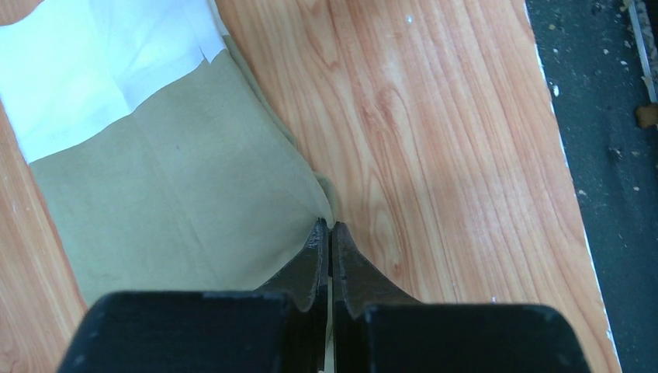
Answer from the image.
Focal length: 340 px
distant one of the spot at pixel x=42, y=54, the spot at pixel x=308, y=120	the spot at pixel x=42, y=54
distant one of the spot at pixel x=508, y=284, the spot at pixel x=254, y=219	the spot at pixel x=254, y=219
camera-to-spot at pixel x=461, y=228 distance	0.138 m
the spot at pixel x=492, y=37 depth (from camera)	0.124 m
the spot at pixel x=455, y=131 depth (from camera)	0.133 m
